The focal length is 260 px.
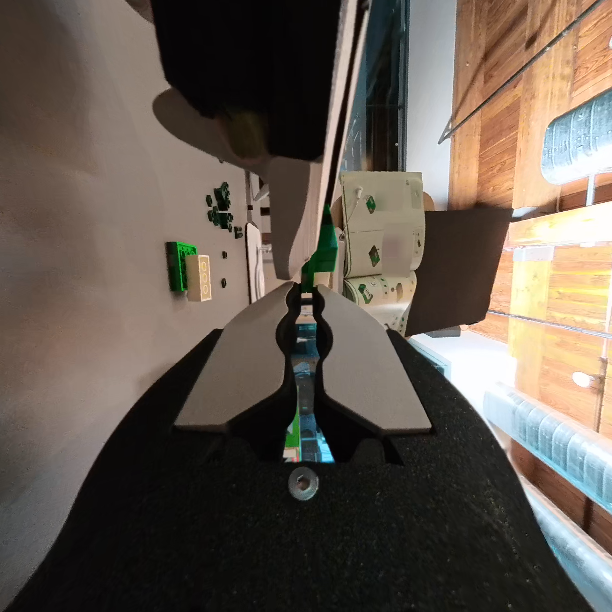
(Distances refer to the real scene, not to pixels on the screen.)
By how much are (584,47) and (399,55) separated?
215.0 centimetres

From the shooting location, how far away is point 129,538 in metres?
0.042

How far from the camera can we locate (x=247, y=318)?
100 millimetres

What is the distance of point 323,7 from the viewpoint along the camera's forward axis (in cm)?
4.7

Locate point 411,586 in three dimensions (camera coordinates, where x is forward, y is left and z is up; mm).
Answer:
(38, -16, -42)

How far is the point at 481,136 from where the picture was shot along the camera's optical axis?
3605 millimetres

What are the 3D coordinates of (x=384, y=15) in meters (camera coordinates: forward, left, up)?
(3.578, -1.095, 4.053)

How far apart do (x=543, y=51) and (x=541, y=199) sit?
1.206m

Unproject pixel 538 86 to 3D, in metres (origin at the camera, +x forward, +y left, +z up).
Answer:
(2.449, -2.215, 2.096)

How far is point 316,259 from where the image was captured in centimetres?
11.8

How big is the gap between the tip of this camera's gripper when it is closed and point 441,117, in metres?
4.839

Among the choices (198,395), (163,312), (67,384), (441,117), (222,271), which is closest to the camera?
(198,395)

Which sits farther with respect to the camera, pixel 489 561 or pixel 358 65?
pixel 358 65

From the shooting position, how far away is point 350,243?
0.465 meters

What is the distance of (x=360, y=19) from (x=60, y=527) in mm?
205

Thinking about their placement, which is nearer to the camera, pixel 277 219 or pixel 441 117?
pixel 277 219

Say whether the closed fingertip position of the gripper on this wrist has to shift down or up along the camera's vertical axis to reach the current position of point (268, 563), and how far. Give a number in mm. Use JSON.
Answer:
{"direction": "down", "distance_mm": 50}

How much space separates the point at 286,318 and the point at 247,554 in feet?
0.226

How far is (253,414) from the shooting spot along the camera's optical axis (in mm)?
66

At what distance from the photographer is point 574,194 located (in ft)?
8.045

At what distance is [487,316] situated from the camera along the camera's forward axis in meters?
3.622

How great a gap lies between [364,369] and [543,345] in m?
3.792

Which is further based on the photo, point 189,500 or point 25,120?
point 25,120

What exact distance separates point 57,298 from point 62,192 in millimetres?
38

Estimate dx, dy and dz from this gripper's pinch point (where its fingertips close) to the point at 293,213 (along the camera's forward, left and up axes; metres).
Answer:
(-0.061, 0.004, 0.020)

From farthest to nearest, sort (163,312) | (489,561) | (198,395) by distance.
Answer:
1. (163,312)
2. (198,395)
3. (489,561)

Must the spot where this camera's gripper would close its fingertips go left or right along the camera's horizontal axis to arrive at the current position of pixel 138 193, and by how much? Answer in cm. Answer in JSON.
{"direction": "left", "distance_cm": 8.9}
